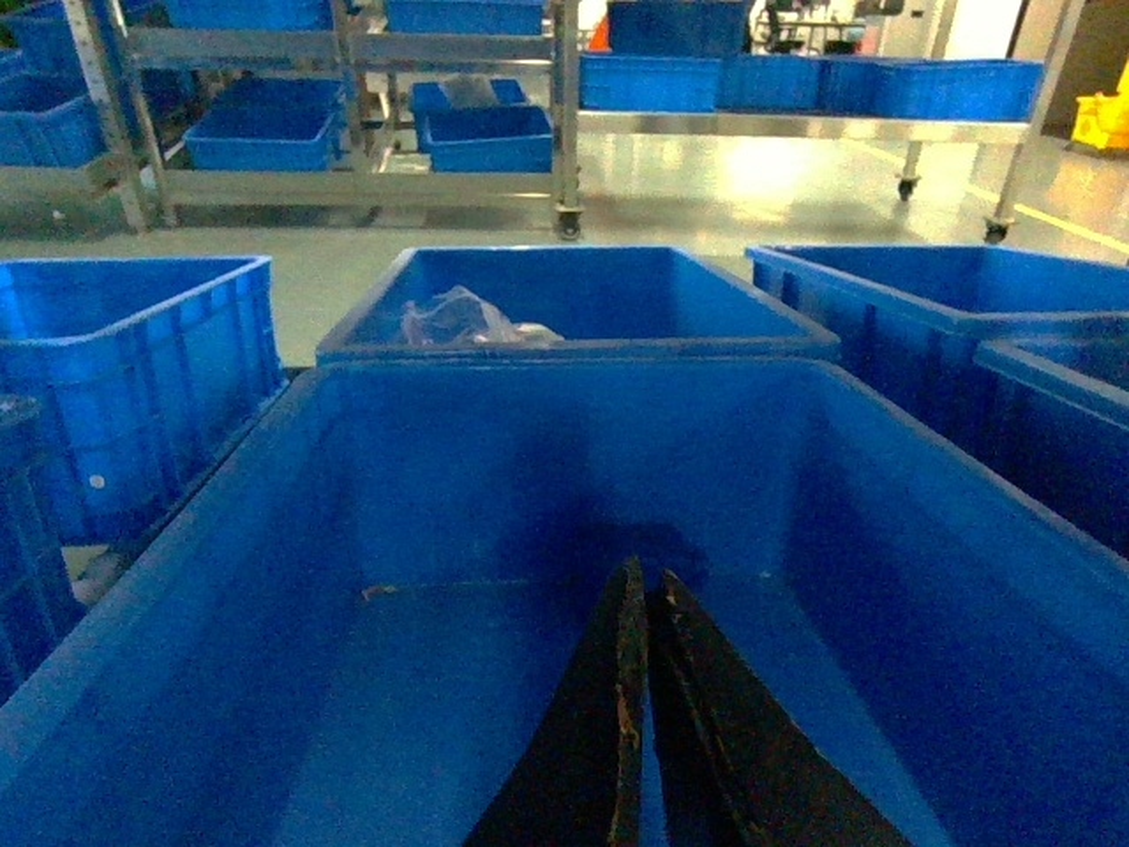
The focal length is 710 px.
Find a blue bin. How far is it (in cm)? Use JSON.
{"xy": [664, 300], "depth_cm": 89.9}
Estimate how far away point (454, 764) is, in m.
0.360
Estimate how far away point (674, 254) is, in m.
0.885
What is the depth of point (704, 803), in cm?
6.7
